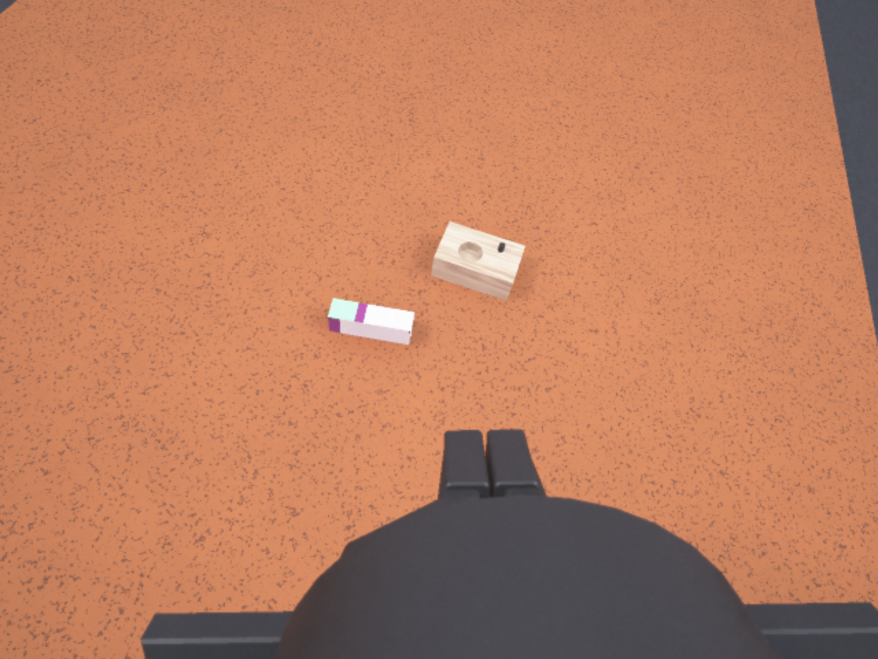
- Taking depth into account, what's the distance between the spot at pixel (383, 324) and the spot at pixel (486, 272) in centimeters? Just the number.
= 9.3
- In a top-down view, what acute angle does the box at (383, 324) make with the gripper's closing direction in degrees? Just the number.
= 8
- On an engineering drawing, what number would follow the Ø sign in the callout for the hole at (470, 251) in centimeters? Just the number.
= 2.0
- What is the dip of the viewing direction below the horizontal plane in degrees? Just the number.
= 58
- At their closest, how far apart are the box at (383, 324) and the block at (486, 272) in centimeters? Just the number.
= 5.2
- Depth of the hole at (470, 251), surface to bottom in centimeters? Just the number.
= 0.9
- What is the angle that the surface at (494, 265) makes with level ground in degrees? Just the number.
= 0
